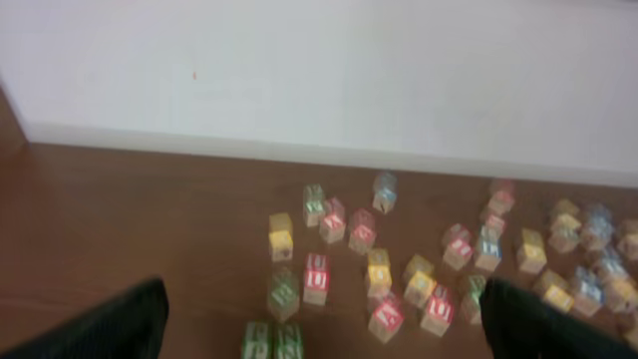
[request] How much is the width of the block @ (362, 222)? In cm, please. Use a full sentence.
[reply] The real width of the block @ (362, 222) is roughly 3.8 cm.
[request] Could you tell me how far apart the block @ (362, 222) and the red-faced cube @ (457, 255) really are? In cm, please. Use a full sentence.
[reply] A string stretched from the block @ (362, 222) to the red-faced cube @ (457, 255) would measure 14.9 cm.
